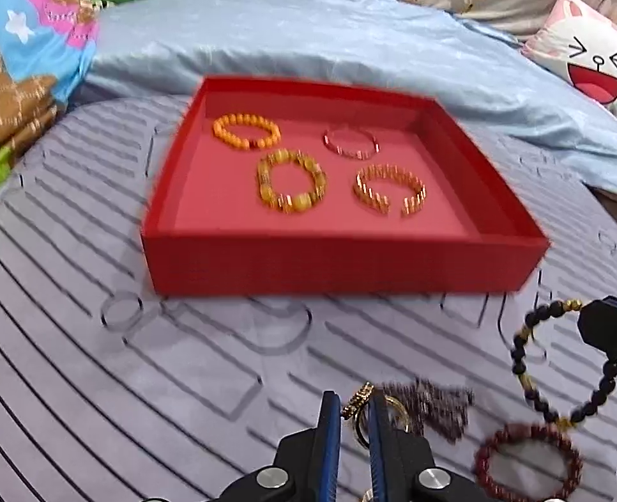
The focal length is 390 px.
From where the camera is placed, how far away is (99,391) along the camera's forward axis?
6.65 inches

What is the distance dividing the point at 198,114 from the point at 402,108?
20.8 centimetres

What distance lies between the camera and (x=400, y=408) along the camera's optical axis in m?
0.181

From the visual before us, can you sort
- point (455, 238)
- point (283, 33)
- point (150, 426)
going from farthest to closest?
point (283, 33)
point (455, 238)
point (150, 426)

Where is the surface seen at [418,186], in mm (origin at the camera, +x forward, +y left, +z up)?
(323, -92, 56)

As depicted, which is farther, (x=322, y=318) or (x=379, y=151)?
(x=379, y=151)

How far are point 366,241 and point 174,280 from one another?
0.104 meters

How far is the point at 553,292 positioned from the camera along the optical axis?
25.8 centimetres

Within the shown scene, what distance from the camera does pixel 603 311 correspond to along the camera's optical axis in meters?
0.120

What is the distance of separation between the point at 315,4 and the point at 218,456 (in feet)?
3.357

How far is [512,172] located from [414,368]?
299 millimetres

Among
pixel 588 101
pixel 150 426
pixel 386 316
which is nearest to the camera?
pixel 150 426

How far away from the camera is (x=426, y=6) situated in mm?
1110

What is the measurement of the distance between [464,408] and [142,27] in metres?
0.708

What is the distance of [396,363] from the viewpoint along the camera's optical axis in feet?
0.662

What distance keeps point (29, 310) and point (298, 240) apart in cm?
17.1

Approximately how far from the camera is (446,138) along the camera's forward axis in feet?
1.170

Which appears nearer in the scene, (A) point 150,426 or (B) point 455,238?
(A) point 150,426

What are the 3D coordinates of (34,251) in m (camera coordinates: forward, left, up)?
(0.229, 0.194, 0.006)

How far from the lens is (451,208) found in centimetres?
31.6

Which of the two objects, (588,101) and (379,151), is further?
(588,101)

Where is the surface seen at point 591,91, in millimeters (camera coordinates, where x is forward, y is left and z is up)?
(900, -831, 523)

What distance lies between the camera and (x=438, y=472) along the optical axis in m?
0.070
